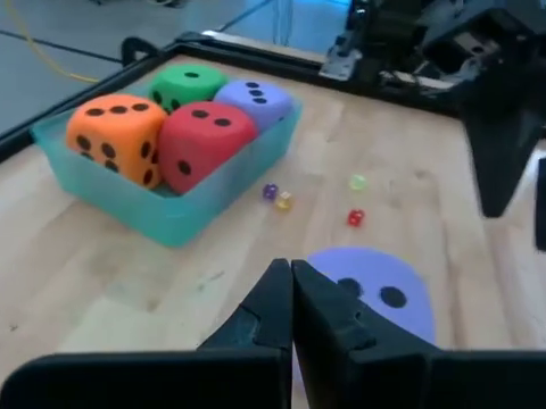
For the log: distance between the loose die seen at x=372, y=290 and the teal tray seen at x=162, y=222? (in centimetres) 18 centimetres
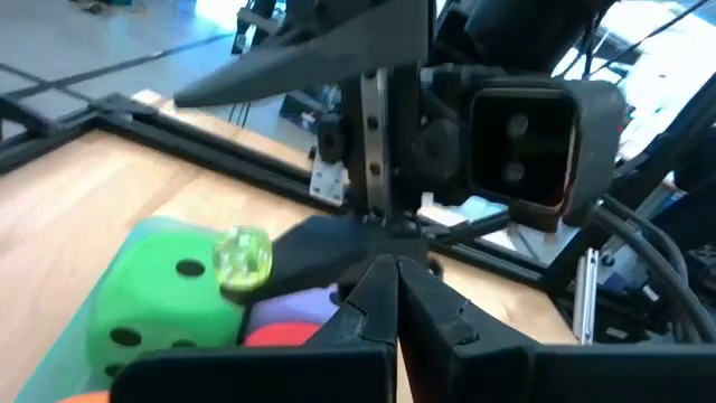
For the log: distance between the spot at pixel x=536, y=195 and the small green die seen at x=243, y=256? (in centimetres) 11 centimetres
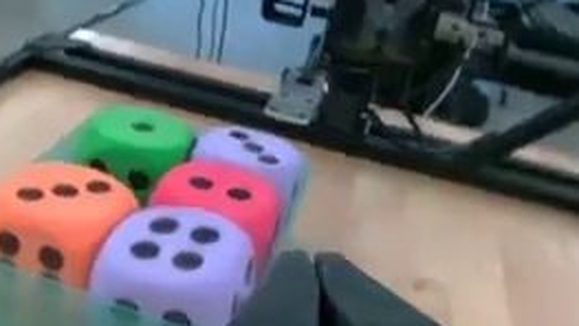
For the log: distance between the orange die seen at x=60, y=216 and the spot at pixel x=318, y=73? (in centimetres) 54 centimetres
